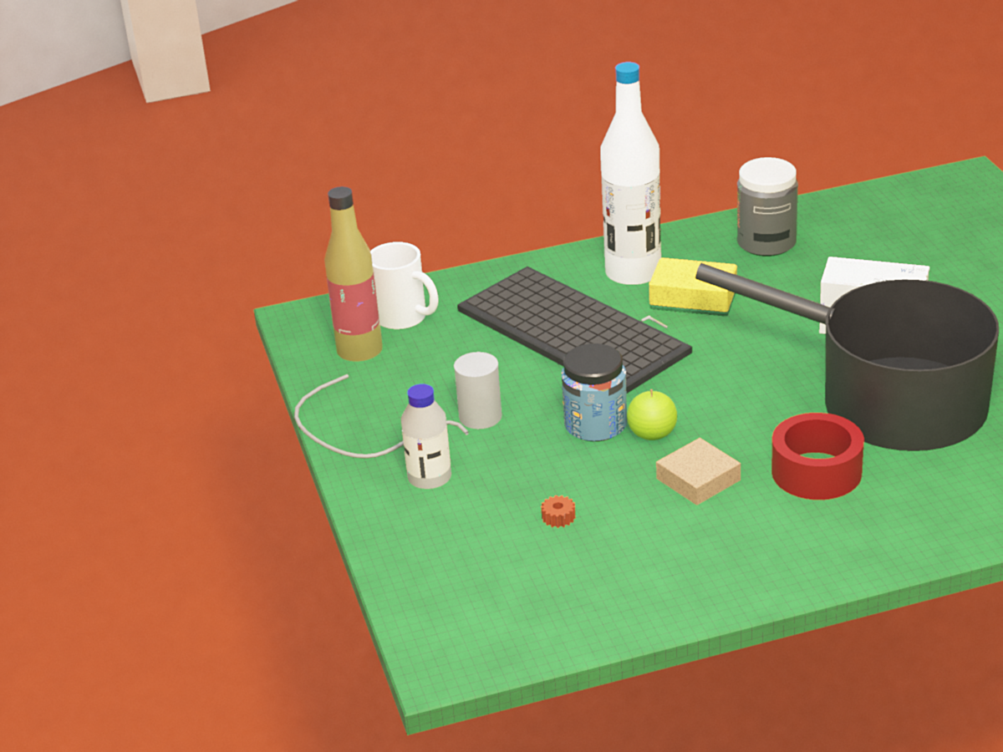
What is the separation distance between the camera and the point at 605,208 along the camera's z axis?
8.349 feet

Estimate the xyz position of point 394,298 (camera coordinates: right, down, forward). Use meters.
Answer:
(-0.140, -0.101, 2.504)

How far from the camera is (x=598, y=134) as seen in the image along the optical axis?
14.109 ft

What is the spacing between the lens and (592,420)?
2.271 m

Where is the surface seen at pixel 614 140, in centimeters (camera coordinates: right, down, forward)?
(14.6, -30.4, 248.3)

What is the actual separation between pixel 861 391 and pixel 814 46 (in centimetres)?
253.8

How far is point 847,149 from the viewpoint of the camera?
416.4 cm

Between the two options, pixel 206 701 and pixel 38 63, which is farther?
pixel 38 63

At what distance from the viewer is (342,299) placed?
7.943 feet

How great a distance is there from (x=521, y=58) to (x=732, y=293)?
2.249 metres

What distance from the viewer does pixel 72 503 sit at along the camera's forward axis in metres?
3.292

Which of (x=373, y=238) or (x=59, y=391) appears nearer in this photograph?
(x=59, y=391)

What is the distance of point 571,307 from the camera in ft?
8.246

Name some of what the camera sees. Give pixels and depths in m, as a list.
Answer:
- sponge [688,292]: 2.498 m
- keyboard [571,323]: 2.482 m

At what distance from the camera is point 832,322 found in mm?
2304

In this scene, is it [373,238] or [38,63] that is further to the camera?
[38,63]

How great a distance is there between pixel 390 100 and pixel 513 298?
2059mm

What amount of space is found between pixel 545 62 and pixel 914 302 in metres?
2.408
